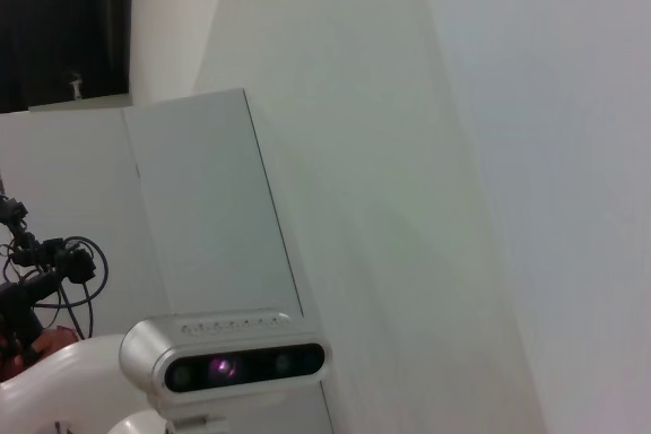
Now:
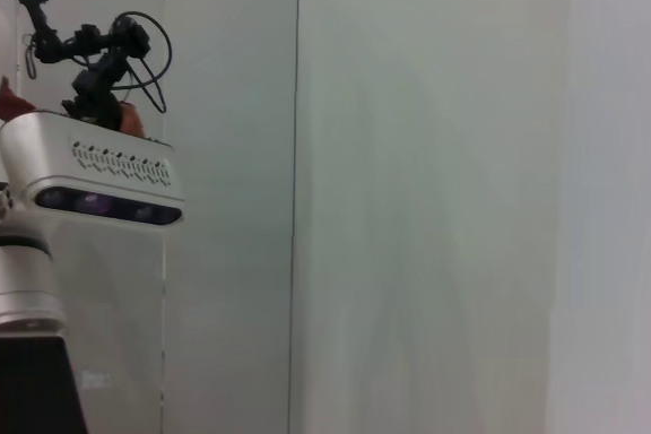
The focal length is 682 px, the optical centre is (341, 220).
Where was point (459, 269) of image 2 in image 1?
[465, 361]
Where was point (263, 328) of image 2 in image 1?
out of view
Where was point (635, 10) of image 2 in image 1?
[519, 123]
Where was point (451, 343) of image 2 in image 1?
[480, 432]
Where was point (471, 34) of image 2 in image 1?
[410, 153]
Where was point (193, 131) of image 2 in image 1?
[199, 293]
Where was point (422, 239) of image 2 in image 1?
[425, 340]
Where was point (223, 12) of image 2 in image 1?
[198, 181]
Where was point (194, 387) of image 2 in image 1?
out of view
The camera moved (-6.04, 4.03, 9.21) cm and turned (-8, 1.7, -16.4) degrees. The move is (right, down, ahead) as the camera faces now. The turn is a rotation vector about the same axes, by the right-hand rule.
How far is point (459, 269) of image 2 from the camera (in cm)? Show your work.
Same point in image 1: (465, 361)
Lens distortion: small
Without the rotation = (465, 361) rotated by (8, -1.7, 16.4) degrees = (412, 290)
Shift in x = 412 − 459 = -47 px
Pixels from centre = 412 − 341 = 71 px
Depth = (focal length × move right − pixels from centre × move ahead) / shift = (682 × (-6.04) − 71 × 9.21) / (-47) = (-4119.28 − 653.91) / (-47) = -4773.19 / (-47) = 101.6 cm
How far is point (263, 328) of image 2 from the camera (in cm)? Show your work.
Same point in image 1: out of view, so can't triangulate
Depth ≈ 168.8 cm
